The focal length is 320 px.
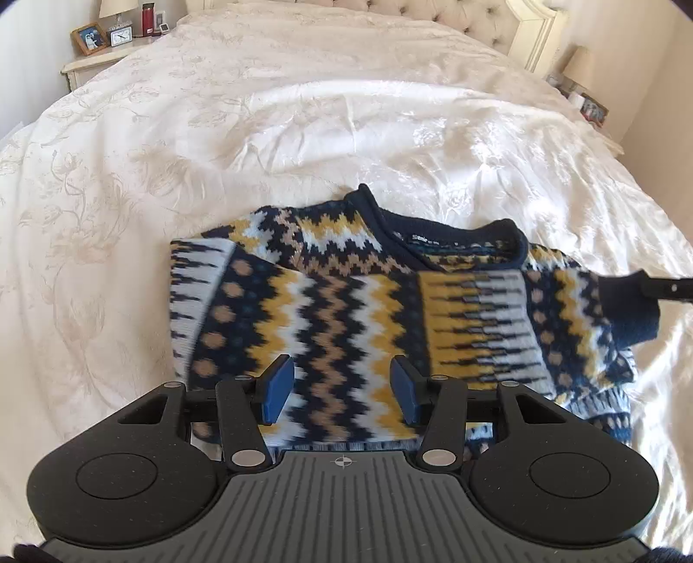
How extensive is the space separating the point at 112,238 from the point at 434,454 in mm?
252

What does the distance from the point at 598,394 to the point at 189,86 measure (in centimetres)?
65.8

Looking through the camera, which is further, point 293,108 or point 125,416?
point 293,108

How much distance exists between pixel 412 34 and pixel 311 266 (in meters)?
1.07

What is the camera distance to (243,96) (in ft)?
1.21

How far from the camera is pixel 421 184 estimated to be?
0.32 m

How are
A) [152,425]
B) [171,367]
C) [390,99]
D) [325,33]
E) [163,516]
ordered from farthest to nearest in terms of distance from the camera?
[325,33] > [390,99] > [171,367] > [152,425] > [163,516]

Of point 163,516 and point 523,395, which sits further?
point 523,395

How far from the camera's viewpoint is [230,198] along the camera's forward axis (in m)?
0.25

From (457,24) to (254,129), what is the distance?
1.38m

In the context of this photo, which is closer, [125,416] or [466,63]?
[125,416]

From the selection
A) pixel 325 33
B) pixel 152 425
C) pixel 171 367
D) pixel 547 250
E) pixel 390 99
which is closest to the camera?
pixel 152 425

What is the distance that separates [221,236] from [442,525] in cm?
23.0

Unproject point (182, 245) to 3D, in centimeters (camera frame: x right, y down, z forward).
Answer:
(-12.2, -3.2, 21.0)

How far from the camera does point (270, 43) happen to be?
58.9 cm

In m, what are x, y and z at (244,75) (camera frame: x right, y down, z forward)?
(-0.180, -0.361, 0.434)

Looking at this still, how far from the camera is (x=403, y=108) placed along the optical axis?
0.43 m

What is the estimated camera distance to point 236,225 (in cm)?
23.5

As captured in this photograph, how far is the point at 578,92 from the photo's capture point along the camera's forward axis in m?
1.16

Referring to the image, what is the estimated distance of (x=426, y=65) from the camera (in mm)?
724

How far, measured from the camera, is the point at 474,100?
56.6 cm

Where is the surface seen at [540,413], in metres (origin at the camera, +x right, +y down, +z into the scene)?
(0.054, 0.035, 0.075)

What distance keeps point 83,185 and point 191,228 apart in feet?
0.47
